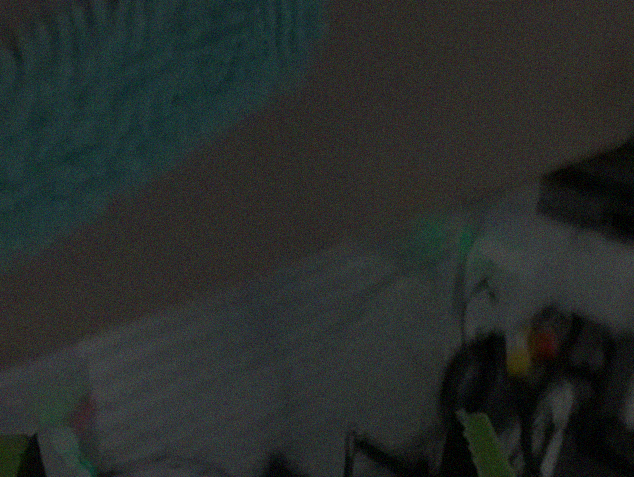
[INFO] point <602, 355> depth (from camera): 2611 millimeters
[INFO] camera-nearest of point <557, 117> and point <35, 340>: point <35, 340>
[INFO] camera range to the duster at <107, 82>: 374 millimeters
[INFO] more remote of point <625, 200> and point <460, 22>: point <625, 200>
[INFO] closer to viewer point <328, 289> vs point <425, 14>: point <425, 14>
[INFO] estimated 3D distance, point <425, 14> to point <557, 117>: 317 millimeters
